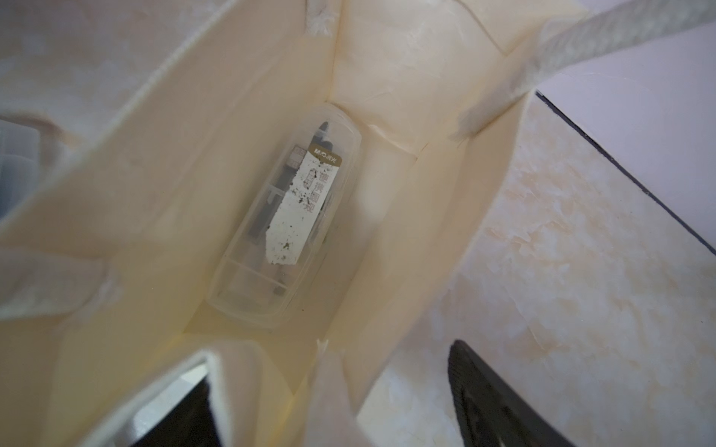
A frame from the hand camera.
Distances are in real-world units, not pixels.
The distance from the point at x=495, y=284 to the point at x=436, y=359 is 9 cm.
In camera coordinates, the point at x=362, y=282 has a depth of 20 cm.
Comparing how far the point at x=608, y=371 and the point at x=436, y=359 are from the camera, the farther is the point at x=608, y=371.
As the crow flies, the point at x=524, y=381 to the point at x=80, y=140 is 41 cm.
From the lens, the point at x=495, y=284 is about 26 cm away.
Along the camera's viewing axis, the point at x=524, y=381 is 25 cm out.
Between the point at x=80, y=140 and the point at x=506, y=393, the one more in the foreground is the point at x=506, y=393.
